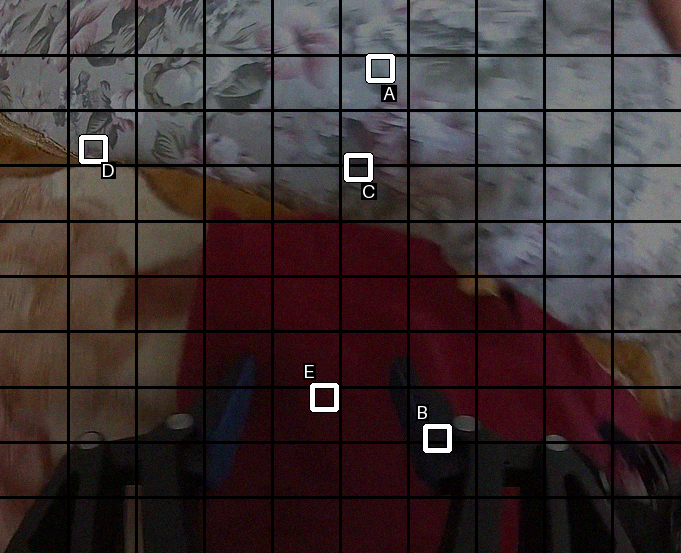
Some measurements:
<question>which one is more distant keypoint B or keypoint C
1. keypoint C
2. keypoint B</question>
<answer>1. keypoint C</answer>
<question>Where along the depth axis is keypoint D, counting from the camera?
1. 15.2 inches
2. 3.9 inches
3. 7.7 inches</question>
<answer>3. 7.7 inches</answer>
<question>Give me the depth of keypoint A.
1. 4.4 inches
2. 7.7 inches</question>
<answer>2. 7.7 inches</answer>
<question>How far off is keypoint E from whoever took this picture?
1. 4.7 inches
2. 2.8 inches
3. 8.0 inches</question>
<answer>1. 4.7 inches</answer>
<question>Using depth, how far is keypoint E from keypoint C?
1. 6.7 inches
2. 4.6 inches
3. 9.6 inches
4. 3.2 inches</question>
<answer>1. 6.7 inches</answer>
